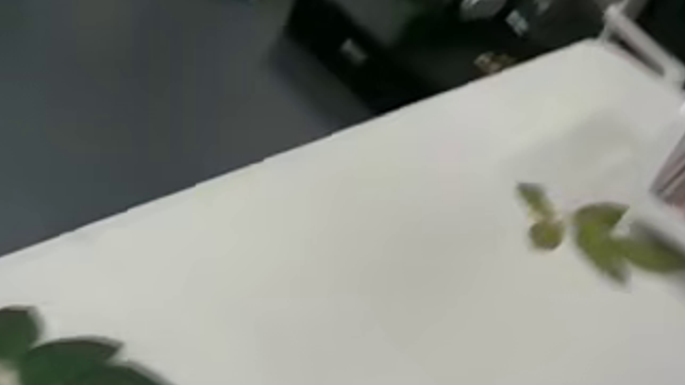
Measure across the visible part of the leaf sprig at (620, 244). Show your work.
Real span: about 14.9 cm
Edge pixels: (524, 203), (678, 269)
Span in the image = sqrt((678 - 524)^2 + (269 - 203)^2) = 168 px
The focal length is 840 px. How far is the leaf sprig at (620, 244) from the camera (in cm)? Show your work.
Depth = focal length * real span / span in the image = 840 * 14.9 / 168 = 74.5 cm
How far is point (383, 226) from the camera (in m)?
0.635
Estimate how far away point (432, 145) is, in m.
0.758
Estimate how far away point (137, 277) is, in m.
0.506
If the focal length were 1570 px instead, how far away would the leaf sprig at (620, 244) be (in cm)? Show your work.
Depth = focal length * real span / span in the image = 1570 * 14.9 / 168 = 139.2 cm
